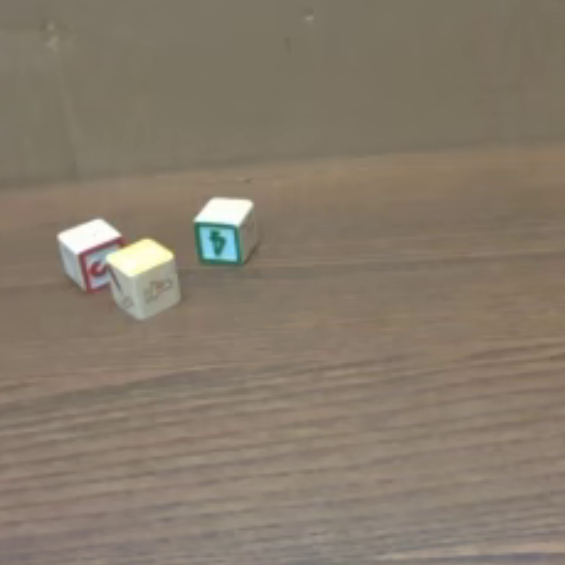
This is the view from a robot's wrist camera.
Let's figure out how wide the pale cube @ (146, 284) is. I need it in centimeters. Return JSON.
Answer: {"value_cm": 3.7}
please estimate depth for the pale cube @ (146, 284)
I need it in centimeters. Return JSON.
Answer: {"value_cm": 45.0}
